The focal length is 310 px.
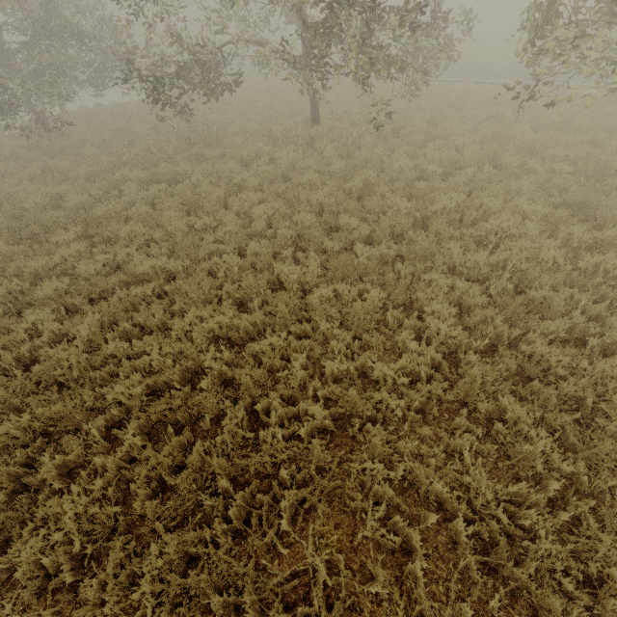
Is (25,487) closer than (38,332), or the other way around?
(25,487)

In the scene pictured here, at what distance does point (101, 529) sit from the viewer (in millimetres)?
3531

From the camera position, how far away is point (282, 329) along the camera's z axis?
5.27m

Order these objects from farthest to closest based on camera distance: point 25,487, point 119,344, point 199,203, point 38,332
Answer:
point 199,203 → point 38,332 → point 119,344 → point 25,487

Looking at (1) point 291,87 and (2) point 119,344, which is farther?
(1) point 291,87

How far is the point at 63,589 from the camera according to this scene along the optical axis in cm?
329

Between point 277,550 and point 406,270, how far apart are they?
4918 mm

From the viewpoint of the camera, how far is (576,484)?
3502 millimetres

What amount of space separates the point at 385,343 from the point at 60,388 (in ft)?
18.2

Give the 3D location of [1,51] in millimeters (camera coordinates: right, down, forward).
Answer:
(-13965, -11685, 14031)

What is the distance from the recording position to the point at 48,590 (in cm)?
308

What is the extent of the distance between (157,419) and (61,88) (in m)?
19.2

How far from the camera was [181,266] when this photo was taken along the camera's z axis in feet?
22.7

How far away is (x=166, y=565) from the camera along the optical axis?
304 cm

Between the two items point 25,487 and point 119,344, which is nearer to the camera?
point 25,487

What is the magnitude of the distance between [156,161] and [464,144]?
11311mm

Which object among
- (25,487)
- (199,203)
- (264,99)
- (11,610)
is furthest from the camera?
(264,99)

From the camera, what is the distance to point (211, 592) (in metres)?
3.07

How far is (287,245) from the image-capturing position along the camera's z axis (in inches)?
287

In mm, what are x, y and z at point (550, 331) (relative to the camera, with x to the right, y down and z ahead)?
(3813, 356, 4852)

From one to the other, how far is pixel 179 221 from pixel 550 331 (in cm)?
850

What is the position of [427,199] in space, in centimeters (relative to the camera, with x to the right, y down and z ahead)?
(319, -293, 826)

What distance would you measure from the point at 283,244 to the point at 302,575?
19.5 ft
